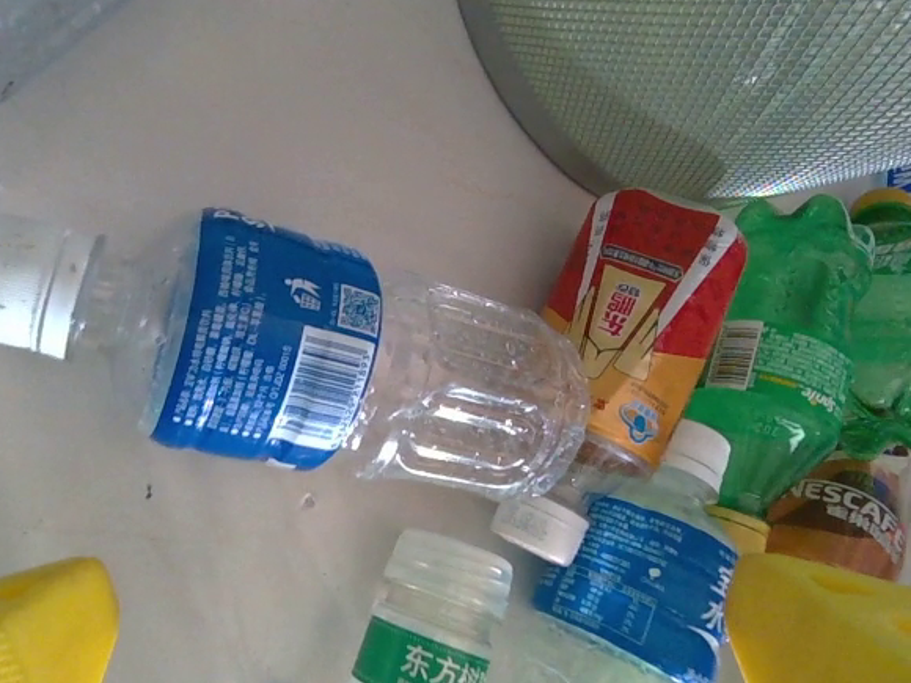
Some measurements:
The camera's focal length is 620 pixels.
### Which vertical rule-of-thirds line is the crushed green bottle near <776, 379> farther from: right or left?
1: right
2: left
2: left

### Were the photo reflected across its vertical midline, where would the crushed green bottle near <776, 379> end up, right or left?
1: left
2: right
1: left

